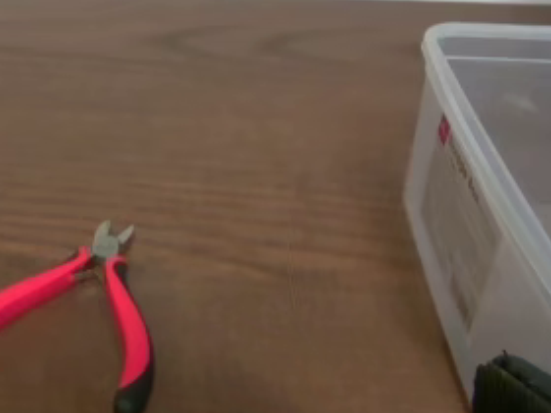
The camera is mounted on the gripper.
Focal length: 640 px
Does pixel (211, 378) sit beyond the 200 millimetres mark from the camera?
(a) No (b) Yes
b
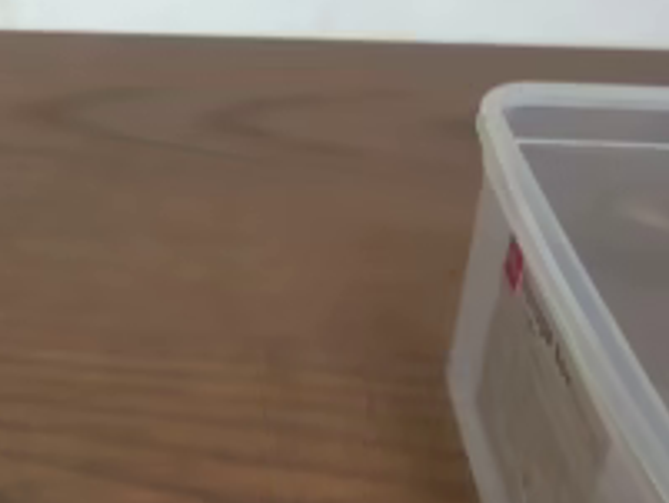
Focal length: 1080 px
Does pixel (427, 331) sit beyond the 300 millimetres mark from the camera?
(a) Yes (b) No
a
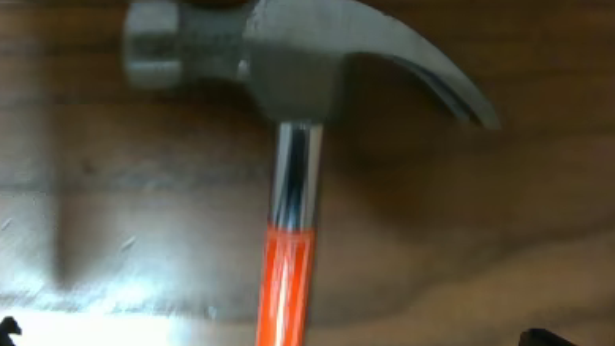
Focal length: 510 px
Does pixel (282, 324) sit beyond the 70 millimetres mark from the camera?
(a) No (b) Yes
b
